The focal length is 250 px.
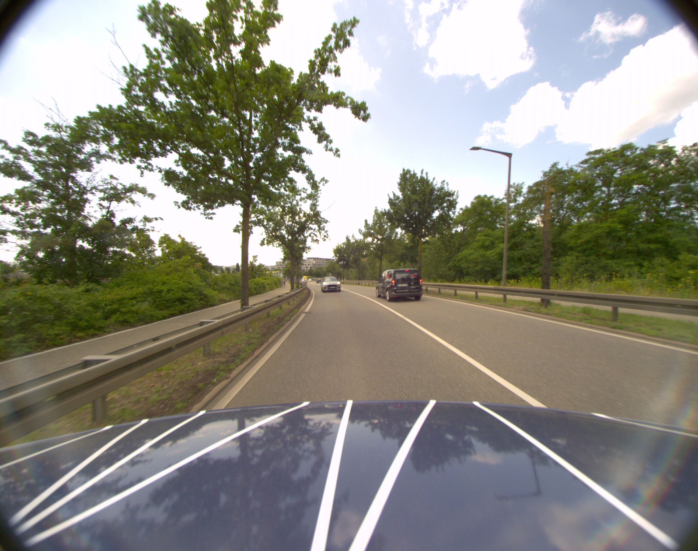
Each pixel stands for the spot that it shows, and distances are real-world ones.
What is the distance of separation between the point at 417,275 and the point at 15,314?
11797mm

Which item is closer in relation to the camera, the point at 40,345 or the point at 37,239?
the point at 40,345

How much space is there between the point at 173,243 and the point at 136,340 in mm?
9460

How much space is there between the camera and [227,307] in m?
12.3

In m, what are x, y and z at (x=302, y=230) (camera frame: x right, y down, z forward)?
(-3.72, -3.68, 18.88)

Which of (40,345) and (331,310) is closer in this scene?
(40,345)

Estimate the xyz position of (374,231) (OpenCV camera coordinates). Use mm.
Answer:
(3130, -6080, 31862)

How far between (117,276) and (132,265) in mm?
1384

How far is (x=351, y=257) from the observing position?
47.3 m

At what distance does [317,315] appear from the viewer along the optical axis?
409 inches

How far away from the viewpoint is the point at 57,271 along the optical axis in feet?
25.4

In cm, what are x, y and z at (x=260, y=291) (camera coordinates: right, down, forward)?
(-758, 113, 2059)

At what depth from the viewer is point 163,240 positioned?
1360 centimetres

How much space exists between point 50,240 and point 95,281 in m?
1.71

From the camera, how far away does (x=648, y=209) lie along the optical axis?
16466 mm

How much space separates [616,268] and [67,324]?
28.4 metres

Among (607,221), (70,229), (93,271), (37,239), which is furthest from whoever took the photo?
(607,221)

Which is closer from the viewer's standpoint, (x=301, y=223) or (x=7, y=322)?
(x=7, y=322)

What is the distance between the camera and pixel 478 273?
2552 centimetres

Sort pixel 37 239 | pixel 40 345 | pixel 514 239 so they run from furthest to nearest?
pixel 514 239 → pixel 37 239 → pixel 40 345

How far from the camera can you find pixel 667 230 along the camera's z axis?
1804 cm

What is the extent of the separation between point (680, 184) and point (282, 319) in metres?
28.9

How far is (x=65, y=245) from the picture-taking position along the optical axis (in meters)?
6.91
